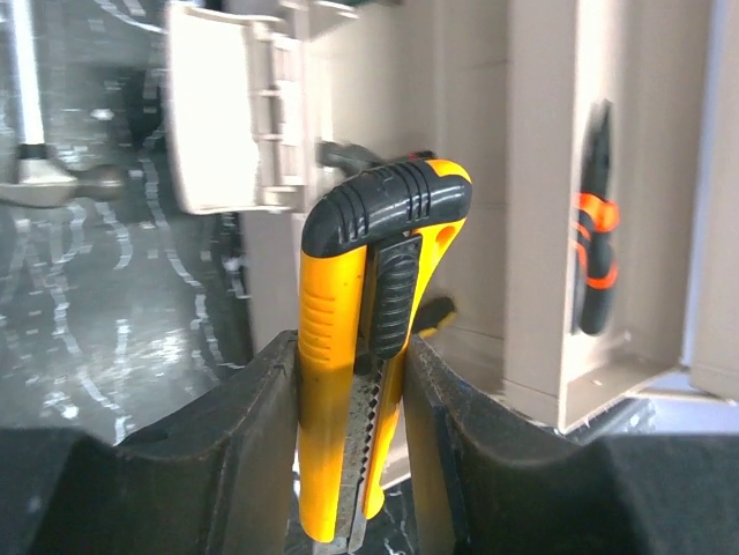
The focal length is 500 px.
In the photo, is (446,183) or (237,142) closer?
(446,183)

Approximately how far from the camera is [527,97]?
29.1 centimetres

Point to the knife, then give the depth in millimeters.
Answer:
(340,289), 107 millimeters

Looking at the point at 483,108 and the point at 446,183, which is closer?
the point at 446,183

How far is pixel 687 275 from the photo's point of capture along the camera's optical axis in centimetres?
37.4

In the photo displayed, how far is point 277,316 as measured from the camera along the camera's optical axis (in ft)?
0.99

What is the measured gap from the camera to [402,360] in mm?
127

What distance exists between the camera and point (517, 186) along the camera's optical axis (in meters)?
0.30

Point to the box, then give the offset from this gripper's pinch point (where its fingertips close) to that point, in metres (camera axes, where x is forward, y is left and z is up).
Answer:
(524, 174), offset (0.151, -0.098, 0.081)

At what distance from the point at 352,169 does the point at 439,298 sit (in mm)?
141

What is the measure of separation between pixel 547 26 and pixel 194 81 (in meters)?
0.19

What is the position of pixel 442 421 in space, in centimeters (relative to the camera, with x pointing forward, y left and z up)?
(8.3, -1.2, -2.4)

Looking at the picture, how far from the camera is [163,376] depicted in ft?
1.04

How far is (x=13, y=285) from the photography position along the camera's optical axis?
26.2 centimetres

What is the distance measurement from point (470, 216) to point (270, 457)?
342 mm

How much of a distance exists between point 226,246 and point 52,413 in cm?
14.2

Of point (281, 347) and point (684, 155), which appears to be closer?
point (281, 347)

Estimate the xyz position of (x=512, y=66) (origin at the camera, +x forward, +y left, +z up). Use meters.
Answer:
(0.297, -0.084, 0.124)

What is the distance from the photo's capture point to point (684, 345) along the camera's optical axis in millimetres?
385
